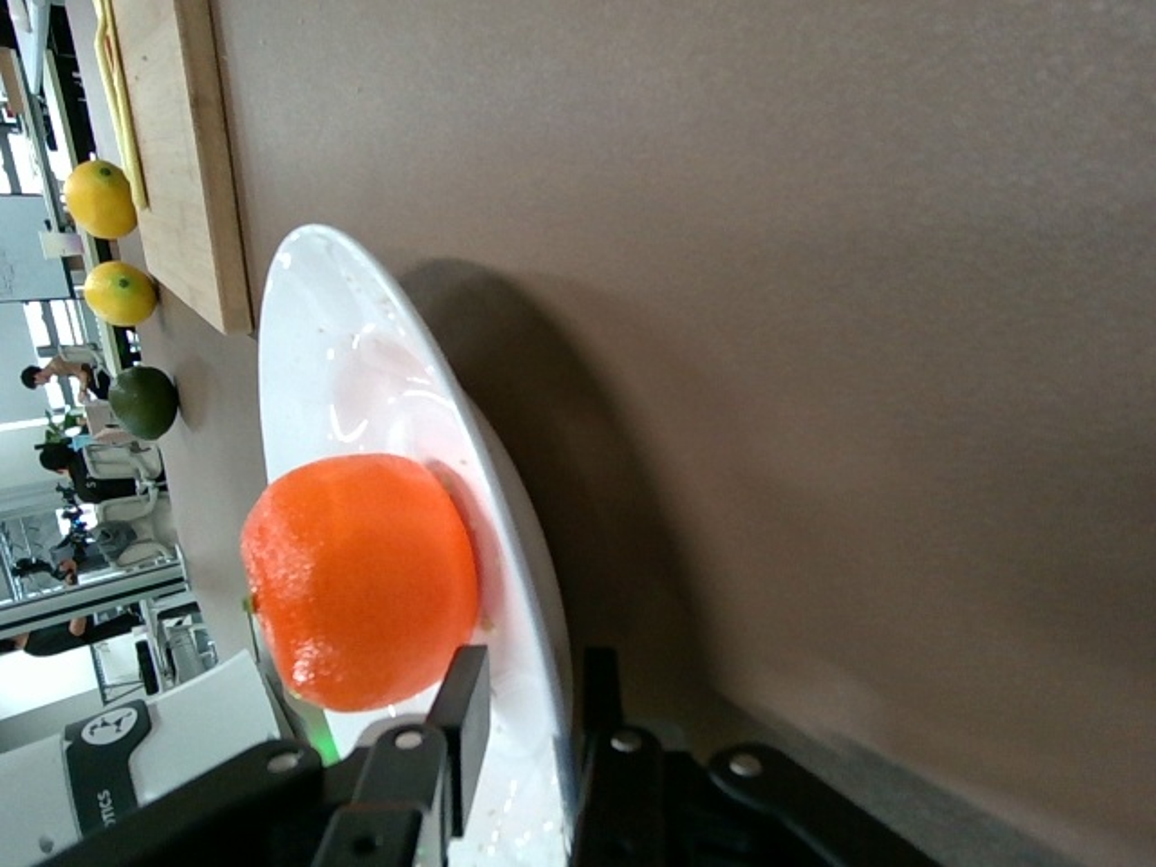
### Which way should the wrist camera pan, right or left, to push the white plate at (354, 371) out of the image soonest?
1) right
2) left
1

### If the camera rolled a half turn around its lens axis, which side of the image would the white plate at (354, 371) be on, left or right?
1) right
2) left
1

